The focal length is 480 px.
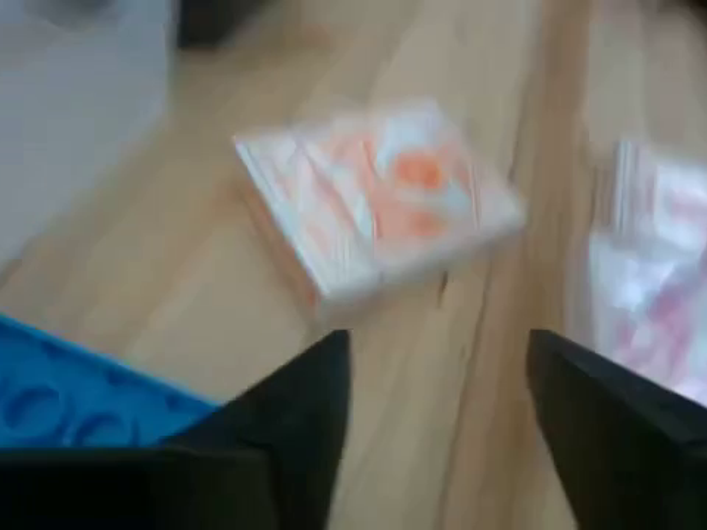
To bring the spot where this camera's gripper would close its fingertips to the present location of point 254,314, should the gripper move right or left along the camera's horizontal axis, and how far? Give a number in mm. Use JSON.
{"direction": "left", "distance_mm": 52}

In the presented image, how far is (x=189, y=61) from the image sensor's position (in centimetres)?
20.7

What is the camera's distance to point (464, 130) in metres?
0.228

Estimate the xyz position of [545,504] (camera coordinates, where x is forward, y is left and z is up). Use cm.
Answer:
(13.8, -5.8, -7.3)

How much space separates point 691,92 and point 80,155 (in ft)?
1.219

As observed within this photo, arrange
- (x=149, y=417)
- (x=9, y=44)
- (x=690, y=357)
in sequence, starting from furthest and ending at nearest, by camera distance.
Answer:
(x=9, y=44) > (x=690, y=357) > (x=149, y=417)

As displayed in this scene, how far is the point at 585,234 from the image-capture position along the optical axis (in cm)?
20.7

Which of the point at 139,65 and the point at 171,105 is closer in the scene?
the point at 139,65

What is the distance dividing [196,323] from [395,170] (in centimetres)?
8.5

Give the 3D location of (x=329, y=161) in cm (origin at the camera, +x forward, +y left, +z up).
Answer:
(16.8, 0.8, 3.6)

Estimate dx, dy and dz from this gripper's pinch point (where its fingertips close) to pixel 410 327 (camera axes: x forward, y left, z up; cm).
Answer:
(5.4, 0.2, -0.1)

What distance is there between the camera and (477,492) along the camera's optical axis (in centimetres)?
13.6

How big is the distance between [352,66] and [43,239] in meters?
0.152

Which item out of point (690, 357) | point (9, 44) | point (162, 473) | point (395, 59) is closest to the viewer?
point (162, 473)

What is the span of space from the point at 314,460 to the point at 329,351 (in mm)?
23

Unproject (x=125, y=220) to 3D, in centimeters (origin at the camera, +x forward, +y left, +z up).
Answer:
(16.0, 7.2, 1.4)

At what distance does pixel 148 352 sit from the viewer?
139 mm

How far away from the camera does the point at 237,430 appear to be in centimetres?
6.4

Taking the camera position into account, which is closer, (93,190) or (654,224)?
(93,190)

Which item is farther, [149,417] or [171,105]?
[171,105]

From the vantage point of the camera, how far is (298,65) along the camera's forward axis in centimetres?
22.4

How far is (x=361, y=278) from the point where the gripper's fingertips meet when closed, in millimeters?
45

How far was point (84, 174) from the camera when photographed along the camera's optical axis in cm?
15.7

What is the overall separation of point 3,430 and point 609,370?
4.88 inches

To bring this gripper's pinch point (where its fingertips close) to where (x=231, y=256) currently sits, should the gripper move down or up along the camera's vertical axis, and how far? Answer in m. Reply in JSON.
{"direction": "up", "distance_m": 0.023}

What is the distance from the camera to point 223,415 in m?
0.068

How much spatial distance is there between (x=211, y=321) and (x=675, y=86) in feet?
1.141
